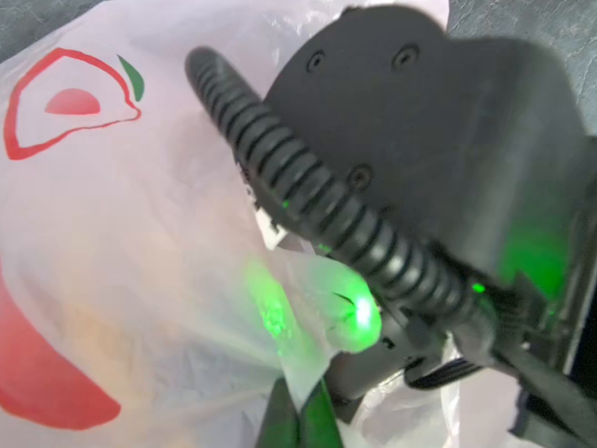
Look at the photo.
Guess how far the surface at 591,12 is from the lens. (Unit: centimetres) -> 31.6cm
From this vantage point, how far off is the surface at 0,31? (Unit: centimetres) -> 26.6cm
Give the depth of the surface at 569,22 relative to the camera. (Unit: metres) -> 0.314m
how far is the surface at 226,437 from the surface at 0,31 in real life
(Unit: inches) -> 12.8in
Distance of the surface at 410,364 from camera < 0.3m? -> yes
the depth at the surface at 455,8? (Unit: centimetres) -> 30.3cm
